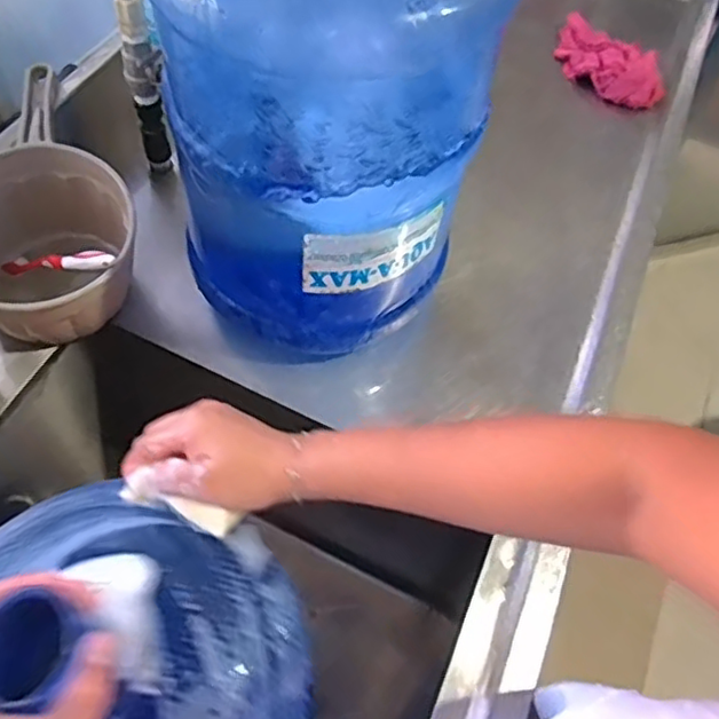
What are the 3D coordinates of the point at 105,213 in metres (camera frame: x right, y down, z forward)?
(-0.250, -0.144, 0.656)

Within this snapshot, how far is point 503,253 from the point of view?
77.9 cm

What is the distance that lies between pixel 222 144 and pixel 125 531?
10.44 inches

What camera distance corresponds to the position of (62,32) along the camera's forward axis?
74.4 cm

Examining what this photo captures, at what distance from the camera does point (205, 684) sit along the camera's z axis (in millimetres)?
413

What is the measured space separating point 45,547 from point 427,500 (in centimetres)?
25.2

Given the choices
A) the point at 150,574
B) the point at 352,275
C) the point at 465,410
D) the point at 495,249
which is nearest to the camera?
the point at 150,574

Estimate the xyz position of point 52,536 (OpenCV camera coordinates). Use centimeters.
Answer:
(-20.7, 11.7, 46.4)

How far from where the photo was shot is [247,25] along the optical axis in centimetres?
35.8

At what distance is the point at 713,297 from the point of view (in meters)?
1.795

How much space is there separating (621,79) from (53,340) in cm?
73.5

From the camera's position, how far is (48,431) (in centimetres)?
111.5

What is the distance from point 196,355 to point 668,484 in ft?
1.392

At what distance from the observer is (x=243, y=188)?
1.534 ft

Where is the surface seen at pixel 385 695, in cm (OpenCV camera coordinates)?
(3.0, 42.0, 91.4)

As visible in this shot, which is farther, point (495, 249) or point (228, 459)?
point (495, 249)

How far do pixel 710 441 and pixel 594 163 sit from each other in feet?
1.761

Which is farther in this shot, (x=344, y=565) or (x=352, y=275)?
(x=344, y=565)

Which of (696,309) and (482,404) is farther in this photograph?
(696,309)

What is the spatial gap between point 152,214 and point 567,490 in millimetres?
583

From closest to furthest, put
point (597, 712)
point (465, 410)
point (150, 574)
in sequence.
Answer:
point (597, 712) → point (150, 574) → point (465, 410)

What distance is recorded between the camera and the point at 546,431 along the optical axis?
1.358ft

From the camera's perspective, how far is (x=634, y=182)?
0.796 metres
